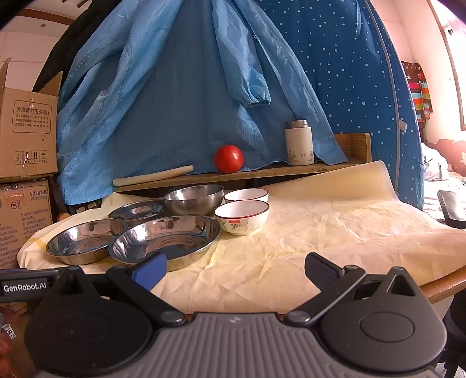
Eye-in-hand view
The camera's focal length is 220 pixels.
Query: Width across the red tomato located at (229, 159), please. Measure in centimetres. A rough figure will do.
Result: Roughly 7 cm
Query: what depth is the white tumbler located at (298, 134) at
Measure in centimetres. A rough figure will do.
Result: Roughly 48 cm
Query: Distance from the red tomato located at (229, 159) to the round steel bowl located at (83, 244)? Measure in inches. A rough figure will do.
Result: Roughly 14 in
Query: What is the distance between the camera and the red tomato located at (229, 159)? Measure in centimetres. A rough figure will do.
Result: Roughly 50 cm
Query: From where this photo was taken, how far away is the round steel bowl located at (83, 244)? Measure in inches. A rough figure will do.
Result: Roughly 12 in
